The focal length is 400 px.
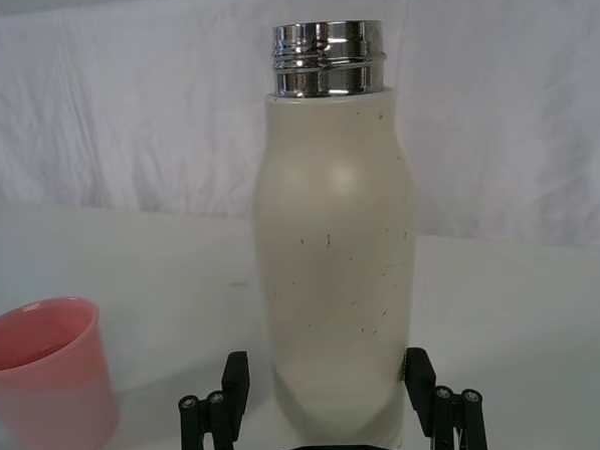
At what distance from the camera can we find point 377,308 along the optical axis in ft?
0.494

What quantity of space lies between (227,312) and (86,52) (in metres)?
0.519

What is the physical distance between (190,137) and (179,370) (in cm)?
41.8

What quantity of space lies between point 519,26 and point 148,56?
503 millimetres

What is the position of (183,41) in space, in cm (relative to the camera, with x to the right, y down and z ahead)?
(-16.7, -26.4, 57.7)

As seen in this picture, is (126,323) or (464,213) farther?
(464,213)

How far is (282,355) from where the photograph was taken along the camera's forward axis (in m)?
0.170

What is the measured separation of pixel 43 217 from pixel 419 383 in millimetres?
710

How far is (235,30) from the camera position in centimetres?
54.5

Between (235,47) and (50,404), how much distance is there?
1.591ft

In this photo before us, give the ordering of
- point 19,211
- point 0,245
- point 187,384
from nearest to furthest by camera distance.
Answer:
1. point 187,384
2. point 0,245
3. point 19,211

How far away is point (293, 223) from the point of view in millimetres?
140

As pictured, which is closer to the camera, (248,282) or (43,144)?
(248,282)

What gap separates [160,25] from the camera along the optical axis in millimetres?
580

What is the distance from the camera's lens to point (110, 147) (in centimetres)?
69.5

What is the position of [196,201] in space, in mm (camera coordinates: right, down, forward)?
(-175, -40, 677)

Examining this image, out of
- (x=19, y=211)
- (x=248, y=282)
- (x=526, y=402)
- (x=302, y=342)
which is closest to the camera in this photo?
(x=302, y=342)

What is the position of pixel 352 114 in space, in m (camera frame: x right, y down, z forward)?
(0.018, -0.038, 0.134)

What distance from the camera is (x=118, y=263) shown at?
0.490 meters

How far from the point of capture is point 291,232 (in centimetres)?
14.1

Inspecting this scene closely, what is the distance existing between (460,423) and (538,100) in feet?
1.451

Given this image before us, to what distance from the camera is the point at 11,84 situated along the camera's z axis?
717mm

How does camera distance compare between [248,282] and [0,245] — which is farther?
[0,245]
